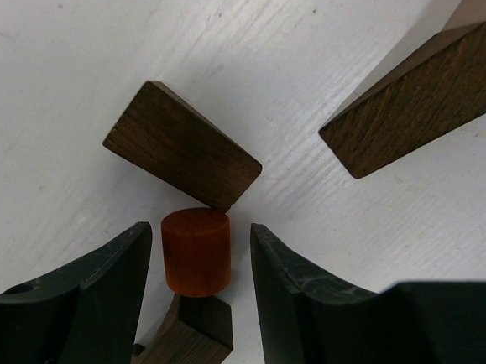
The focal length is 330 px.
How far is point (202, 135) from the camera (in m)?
0.129
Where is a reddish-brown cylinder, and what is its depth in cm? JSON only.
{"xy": [195, 234], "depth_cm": 13.0}
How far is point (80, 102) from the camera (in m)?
0.141
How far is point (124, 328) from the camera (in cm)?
10.7
